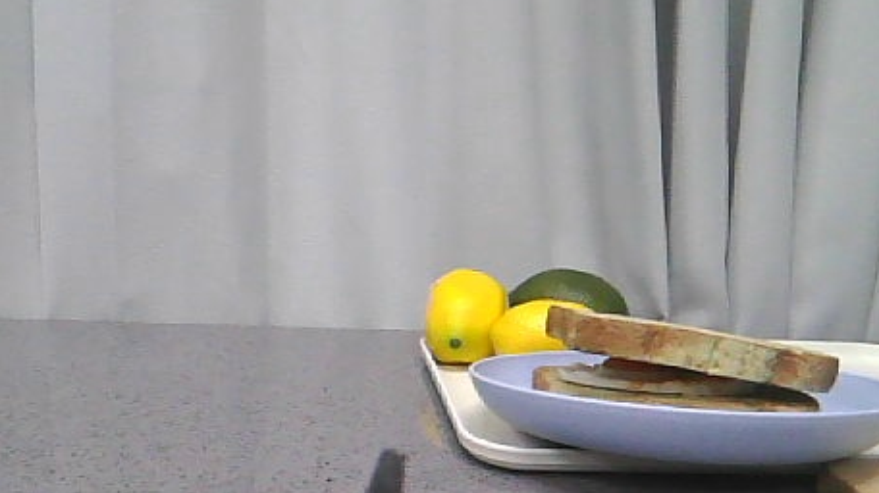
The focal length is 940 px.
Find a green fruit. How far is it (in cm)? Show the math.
Position in the image: (571, 291)
Endpoints: (518, 285), (622, 294)
Apparent size = sqrt((622 - 518)^2 + (294 - 285)^2) = 104 px
Physical size ≈ 7.4 cm
Depth = focal length * physical size / apparent size = 940 * 7.4 / 104 = 66.9 cm
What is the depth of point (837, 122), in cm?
78.2
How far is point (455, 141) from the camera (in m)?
0.77
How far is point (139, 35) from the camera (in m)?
0.73
